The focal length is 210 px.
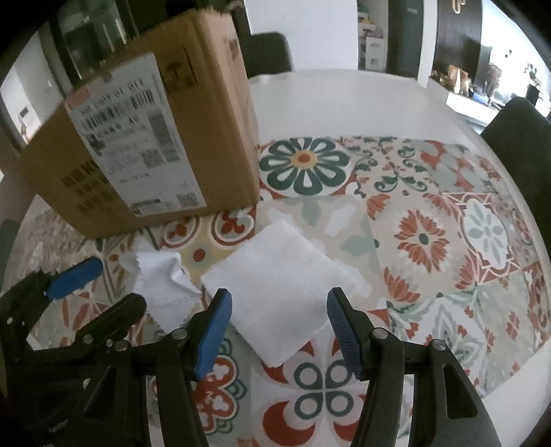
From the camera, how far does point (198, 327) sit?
0.269 ft

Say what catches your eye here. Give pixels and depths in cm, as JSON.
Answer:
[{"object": "white table", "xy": [344, 103], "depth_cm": 26.2}, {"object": "floral tablecloth", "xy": [448, 224], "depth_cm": 14.6}, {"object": "box", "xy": [155, 138], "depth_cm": 10.5}, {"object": "crumpled cloth", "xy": [165, 285], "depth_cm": 14.3}, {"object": "folded cloth", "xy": [282, 292], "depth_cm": 13.6}]

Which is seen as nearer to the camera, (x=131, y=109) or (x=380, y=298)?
(x=131, y=109)

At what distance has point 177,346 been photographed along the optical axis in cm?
6.7

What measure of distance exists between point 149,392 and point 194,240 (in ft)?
0.45

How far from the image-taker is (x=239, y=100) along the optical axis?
12.3 centimetres

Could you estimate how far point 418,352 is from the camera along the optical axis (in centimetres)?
6.3

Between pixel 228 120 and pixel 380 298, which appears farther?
pixel 380 298

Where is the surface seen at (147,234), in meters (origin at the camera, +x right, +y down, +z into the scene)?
(-0.131, -0.002, 0.183)

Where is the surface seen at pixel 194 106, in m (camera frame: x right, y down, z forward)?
(-0.046, -0.071, 0.093)

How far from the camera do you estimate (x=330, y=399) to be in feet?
0.33

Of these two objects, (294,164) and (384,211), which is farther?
(294,164)

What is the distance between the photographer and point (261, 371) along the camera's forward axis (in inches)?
4.49

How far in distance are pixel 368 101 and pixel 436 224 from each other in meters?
0.23

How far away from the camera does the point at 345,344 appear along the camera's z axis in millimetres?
84

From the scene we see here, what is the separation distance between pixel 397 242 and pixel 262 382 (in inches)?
5.46

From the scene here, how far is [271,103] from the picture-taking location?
0.28 m

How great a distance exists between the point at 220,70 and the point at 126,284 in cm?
18.7
